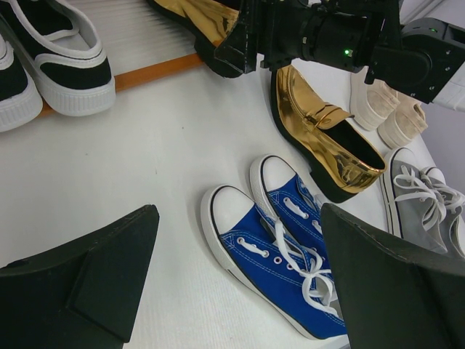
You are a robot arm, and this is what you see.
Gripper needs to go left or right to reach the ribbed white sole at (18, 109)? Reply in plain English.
Left for the ribbed white sole at (18, 109).
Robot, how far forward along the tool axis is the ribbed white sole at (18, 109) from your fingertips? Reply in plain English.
0.126m or so.
